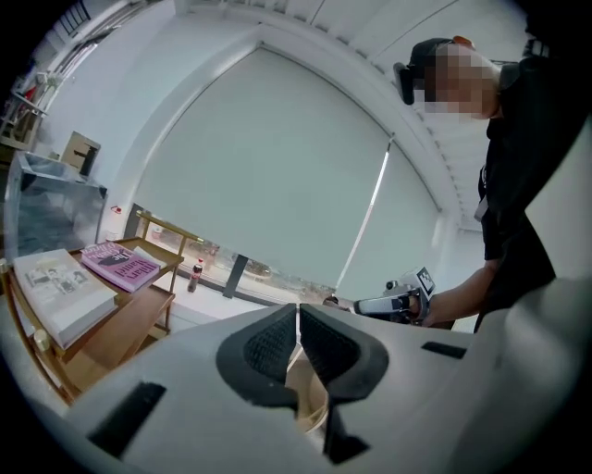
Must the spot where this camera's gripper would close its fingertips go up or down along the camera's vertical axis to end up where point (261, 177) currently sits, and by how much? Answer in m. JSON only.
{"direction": "up", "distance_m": 0.440}

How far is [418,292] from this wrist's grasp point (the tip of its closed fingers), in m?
0.28

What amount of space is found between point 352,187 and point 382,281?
43.90 inches

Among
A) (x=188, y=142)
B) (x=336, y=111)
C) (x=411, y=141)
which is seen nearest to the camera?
(x=188, y=142)

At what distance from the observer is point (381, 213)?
1.28 m

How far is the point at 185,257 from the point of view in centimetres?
91.6

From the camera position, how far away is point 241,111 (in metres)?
0.77

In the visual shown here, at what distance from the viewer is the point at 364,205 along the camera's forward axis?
3.905ft

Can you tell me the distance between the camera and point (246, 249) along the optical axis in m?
0.90

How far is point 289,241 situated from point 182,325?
879mm

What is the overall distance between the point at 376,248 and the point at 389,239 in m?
0.25

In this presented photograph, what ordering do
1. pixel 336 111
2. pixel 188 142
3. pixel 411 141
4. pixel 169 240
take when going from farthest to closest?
pixel 411 141 > pixel 336 111 > pixel 169 240 > pixel 188 142

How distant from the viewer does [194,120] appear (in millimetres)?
669

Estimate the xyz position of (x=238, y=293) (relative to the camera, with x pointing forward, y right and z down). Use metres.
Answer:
(0.997, -0.453, 0.459)

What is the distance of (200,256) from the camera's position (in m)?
0.96

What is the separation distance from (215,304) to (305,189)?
39.79 inches

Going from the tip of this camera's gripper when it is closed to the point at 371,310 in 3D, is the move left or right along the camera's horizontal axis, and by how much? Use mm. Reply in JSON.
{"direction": "right", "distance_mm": 142}

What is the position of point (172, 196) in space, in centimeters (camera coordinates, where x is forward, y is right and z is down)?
(70.0, -78.6, -24.5)

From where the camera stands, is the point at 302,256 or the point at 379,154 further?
the point at 379,154

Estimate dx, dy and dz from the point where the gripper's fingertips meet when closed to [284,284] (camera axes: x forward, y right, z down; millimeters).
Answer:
(1100, -115, 391)

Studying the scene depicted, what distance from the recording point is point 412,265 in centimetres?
163.4

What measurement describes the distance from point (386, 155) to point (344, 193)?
77.9cm

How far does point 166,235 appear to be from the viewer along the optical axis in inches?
33.97

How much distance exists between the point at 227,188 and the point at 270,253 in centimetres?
51.8

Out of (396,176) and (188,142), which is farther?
(396,176)

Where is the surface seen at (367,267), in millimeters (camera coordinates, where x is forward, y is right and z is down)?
(1294, 713, 320)
